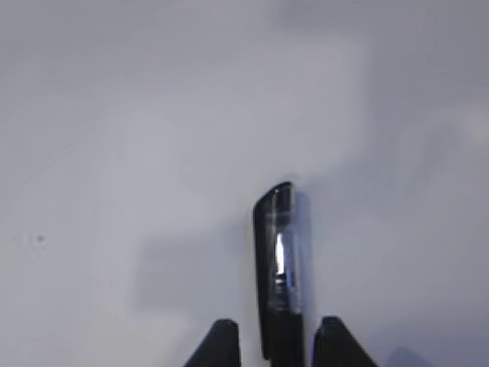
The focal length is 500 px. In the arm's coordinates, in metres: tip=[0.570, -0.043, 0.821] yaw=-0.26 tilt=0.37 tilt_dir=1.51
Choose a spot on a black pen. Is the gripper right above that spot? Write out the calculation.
Black pen: pixel (273, 213)
Spot straight below the gripper: (277, 307)
Gap right in the picture: about -0.001 m
Gap up in the picture: about 0.028 m
Picture right, in the arm's axes = (cos(yaw), sin(yaw)) = (cos(-0.26), sin(-0.26)) = (0.966, -0.257)
Picture up, in the arm's axes = (-sin(yaw), cos(yaw)) = (0.257, 0.966)
Move = gap right * picture right + gap up * picture up = -0.001 * (0.966, -0.257) + 0.028 * (0.257, 0.966) = (0.006, 0.027) m
Target = tip + move = (0.570, -0.043) + (0.006, 0.027) = (0.576, -0.016) m
Length of the move = sqrt(0.006^2 + 0.027^2) = 0.028 m
Lined up (within 0.02 m)? 0.028 >= 0.02, so no
